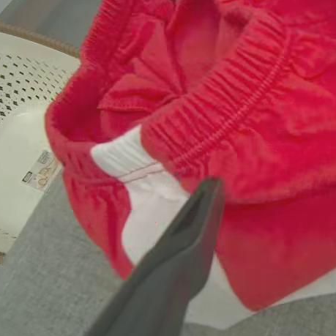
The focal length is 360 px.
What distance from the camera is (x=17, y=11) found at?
61.4 cm

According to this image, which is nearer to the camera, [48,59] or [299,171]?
[299,171]

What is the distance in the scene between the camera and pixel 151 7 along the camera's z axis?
21.4 cm

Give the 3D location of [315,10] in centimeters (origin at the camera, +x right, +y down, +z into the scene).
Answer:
(6.0, -6.6, 13.8)

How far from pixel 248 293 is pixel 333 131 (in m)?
0.058

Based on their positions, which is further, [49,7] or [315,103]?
[49,7]

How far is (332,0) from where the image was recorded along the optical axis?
134 mm

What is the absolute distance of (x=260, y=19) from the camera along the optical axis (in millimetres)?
124

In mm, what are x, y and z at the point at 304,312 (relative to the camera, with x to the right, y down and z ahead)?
(53, 59, 135)

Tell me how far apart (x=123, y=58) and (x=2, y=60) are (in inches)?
15.79

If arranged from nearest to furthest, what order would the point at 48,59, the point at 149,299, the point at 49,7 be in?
the point at 149,299 < the point at 48,59 < the point at 49,7

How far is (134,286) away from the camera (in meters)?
0.075

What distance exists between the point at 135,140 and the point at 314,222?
63 millimetres

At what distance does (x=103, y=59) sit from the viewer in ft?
0.682

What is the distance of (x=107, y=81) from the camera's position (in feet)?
0.659

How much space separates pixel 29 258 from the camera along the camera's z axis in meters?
0.190

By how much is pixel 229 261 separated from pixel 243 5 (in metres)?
0.115

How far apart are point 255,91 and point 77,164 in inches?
2.90

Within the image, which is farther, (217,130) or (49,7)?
(49,7)

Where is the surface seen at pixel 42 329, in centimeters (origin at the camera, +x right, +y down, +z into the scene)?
(-5.0, 6.8, 16.9)

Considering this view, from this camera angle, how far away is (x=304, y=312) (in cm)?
13.5

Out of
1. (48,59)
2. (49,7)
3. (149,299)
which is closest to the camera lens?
(149,299)

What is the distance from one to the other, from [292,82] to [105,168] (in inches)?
2.84
